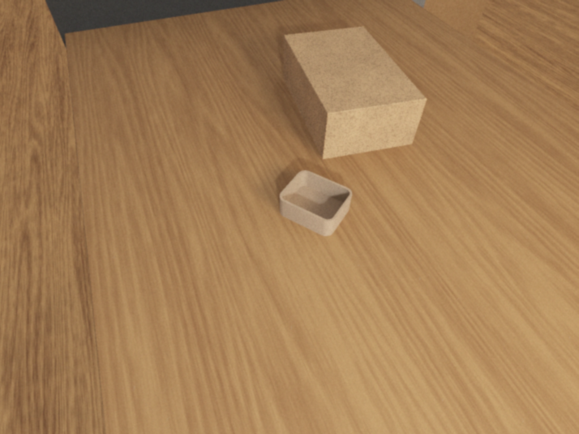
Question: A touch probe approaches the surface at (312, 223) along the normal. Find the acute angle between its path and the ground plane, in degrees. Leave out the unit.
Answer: 0

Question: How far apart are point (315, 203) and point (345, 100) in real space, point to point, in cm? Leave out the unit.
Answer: 16.4

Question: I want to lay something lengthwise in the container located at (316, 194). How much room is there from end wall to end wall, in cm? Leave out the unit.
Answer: 7.9

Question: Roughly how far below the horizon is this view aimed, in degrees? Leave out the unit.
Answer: 50

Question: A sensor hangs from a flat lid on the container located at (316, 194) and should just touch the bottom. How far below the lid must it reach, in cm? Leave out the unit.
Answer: 2.9

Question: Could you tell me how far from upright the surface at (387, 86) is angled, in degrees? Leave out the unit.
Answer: 90

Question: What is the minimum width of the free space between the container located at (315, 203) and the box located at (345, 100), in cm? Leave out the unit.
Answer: 6.7

